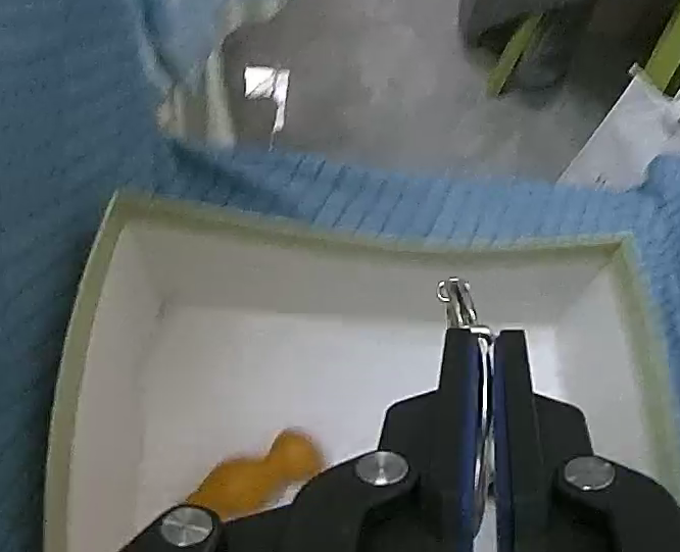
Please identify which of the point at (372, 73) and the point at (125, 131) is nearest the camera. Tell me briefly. Pretty sure it's the point at (125, 131).
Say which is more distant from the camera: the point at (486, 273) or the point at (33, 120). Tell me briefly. The point at (486, 273) lies farther out.
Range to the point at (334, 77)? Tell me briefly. Close to 101.3cm.
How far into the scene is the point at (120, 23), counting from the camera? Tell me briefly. It's roughly 28.7cm from the lens.
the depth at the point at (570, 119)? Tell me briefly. Depth: 101.4cm.
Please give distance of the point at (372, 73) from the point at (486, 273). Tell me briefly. Looks like 81.4cm.
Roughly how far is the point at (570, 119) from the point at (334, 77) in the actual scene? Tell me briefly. 41.6cm or so.
